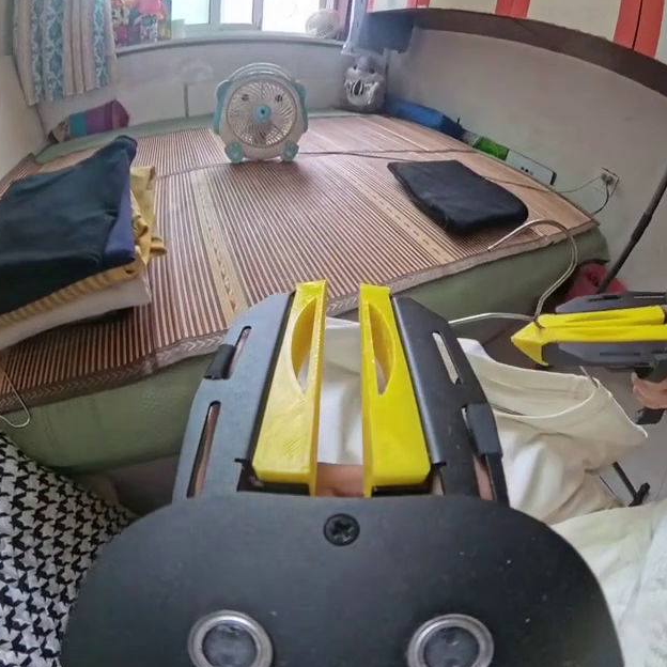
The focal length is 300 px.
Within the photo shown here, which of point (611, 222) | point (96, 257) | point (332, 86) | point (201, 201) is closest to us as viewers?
point (96, 257)

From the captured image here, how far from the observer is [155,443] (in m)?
0.457

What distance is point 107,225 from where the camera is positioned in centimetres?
38.2

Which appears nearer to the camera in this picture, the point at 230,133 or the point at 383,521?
the point at 383,521

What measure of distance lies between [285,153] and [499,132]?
4.818 feet

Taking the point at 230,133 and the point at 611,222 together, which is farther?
the point at 611,222

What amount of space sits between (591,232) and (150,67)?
276.5cm

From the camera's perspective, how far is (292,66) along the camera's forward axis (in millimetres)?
1669

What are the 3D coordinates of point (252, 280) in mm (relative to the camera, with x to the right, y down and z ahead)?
(-168, -108, 606)

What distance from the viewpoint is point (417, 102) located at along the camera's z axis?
186.4 centimetres

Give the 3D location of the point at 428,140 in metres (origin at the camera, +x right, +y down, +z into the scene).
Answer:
(0.553, -1.121, 1.480)

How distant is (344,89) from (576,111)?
1690mm

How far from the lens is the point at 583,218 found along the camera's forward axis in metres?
1.023

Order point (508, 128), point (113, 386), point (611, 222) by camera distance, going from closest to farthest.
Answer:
point (113, 386) → point (611, 222) → point (508, 128)

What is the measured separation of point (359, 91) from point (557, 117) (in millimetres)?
1414

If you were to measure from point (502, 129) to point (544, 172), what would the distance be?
40.4cm

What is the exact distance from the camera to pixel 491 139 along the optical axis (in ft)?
5.084

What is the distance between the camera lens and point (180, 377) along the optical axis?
472mm

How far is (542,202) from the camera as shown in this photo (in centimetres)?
104.8

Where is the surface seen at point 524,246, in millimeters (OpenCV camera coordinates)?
(599, -262, 802)

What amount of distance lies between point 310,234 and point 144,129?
1.671 m

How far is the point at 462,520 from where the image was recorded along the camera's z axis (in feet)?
0.167

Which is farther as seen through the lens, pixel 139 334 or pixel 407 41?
pixel 407 41
